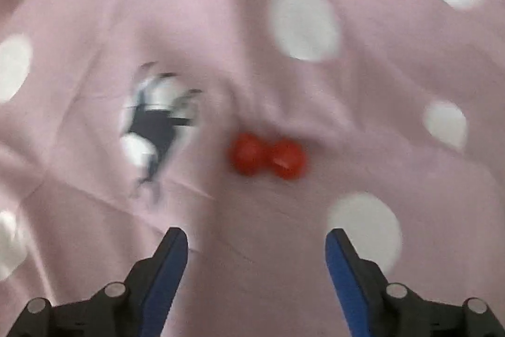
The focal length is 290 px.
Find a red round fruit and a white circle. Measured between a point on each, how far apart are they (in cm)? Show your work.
Red round fruit: at (287, 154), depth ≈ 21.1 cm
White circle: at (305, 30), depth ≈ 22.2 cm
Difference across the image ≈ 10.7 cm
Depth difference = 22.2 - 21.1 = 1.1 cm
Distance = sqrt(difference across the image^2 + depth difference^2) = sqrt(10.7^2 + 1.1^2) = 10.8 cm
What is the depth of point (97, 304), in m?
0.07
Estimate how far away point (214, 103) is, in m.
0.20
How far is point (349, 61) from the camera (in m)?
0.24
